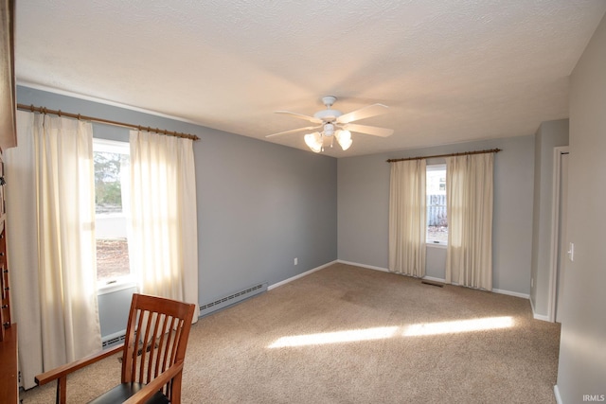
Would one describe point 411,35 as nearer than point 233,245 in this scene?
Yes

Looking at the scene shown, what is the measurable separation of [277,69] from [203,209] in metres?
2.13

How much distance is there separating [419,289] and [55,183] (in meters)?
4.76

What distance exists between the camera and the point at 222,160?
11.3 feet

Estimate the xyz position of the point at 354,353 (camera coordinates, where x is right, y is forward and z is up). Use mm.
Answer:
(509, 2455, -1496)

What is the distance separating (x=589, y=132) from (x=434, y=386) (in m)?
2.06

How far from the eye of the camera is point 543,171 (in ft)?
9.61

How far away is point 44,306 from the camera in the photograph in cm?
203

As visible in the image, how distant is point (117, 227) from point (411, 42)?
10.1ft

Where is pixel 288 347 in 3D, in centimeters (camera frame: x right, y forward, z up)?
(-15, 255, -150)

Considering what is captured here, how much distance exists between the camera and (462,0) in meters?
1.13

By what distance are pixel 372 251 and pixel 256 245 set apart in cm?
260

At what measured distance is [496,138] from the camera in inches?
153

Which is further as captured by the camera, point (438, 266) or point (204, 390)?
point (438, 266)

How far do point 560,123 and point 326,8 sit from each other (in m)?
3.31

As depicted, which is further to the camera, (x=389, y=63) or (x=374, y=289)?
(x=374, y=289)

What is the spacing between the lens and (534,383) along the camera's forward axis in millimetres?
2023

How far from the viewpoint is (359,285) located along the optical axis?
4305mm

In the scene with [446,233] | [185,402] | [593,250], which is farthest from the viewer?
[446,233]

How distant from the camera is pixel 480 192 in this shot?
3953 millimetres

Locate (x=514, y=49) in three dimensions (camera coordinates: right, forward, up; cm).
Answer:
(128, 150, 92)

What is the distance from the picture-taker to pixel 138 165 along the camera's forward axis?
2.58 m

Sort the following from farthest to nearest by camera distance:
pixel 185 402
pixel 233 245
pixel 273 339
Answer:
pixel 233 245 > pixel 273 339 > pixel 185 402
